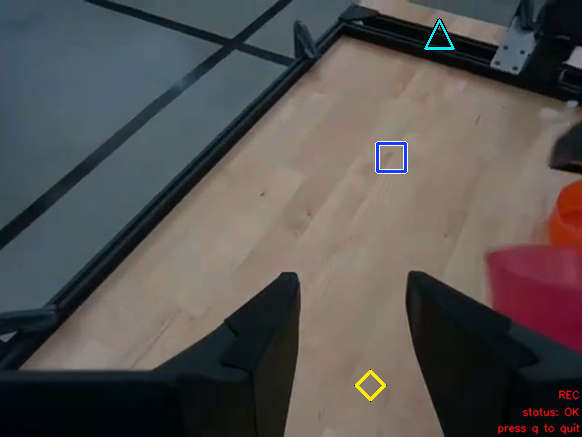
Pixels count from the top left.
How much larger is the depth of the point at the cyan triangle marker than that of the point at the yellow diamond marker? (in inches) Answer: 13.6
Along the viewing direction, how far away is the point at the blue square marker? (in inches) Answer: 22.8
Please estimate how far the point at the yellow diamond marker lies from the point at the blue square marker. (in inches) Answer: 12.9
